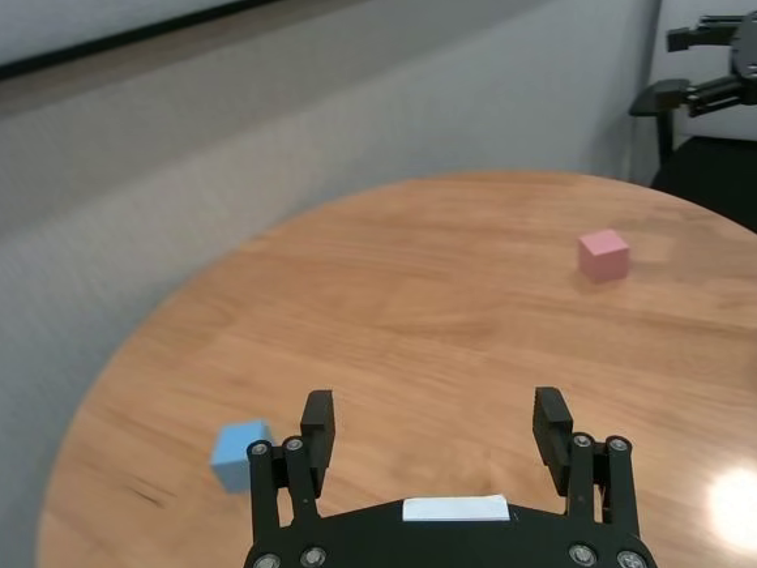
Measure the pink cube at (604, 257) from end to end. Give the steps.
True size ≈ 4.3 cm
Edge pixels: (604, 230), (604, 281)
Size in pixels = 281 - 230 = 51 px
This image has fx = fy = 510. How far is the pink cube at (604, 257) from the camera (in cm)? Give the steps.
Depth = focal length × true size / size in pixels = 510 × 4.3 / 51 = 43.0 cm
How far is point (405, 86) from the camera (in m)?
0.743
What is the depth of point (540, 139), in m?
1.055
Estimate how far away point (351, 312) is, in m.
0.462
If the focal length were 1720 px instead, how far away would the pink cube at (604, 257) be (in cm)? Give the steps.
Depth = focal length × true size / size in pixels = 1720 × 4.3 / 51 = 145.0 cm
